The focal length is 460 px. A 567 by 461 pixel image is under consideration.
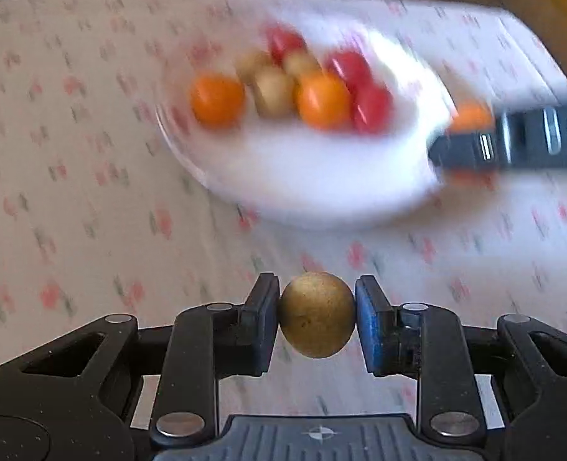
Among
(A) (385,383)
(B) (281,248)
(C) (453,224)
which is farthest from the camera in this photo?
(C) (453,224)

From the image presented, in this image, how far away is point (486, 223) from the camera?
27.4cm

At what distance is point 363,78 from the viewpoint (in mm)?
295

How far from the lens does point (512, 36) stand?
400mm

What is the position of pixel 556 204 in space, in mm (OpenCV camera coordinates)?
(193, -14, 290)

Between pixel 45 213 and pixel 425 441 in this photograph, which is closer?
pixel 425 441

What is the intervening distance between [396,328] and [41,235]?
7.73 inches

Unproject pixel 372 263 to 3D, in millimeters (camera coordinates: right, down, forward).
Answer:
(48, 18, 250)

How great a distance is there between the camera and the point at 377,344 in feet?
0.346

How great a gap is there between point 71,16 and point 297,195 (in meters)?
0.252

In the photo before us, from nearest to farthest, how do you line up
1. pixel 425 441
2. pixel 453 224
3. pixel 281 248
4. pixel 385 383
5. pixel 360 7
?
1. pixel 425 441
2. pixel 385 383
3. pixel 281 248
4. pixel 453 224
5. pixel 360 7

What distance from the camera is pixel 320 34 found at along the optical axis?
1.054 ft

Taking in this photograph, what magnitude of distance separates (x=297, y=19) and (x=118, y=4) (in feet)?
0.516

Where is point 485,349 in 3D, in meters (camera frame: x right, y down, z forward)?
(0.043, 0.027, 0.092)

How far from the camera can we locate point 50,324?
0.203 m

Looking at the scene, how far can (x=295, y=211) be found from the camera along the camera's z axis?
220 mm

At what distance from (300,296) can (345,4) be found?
1.079 feet

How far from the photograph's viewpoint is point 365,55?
1.045 ft

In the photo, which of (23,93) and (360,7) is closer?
(23,93)

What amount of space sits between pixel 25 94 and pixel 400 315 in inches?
11.32

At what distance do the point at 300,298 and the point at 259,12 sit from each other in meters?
0.247

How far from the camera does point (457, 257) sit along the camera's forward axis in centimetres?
25.9

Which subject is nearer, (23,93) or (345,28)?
(23,93)
